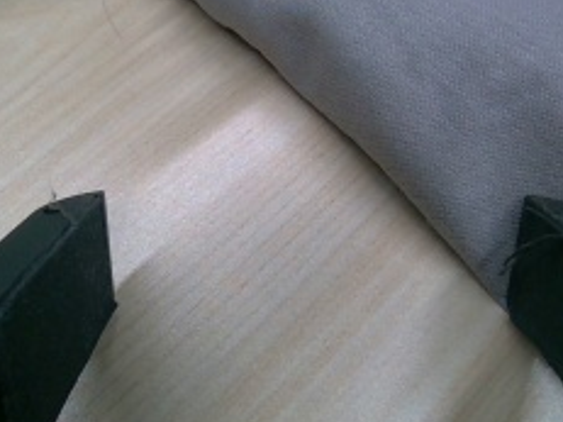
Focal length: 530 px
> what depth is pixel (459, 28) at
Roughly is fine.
approximately 4 in
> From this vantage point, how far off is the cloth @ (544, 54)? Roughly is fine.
approximately 4 in
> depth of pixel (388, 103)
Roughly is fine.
approximately 4 in
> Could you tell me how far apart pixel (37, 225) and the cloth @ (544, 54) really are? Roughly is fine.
approximately 4 in
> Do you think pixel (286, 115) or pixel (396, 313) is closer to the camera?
pixel (396, 313)
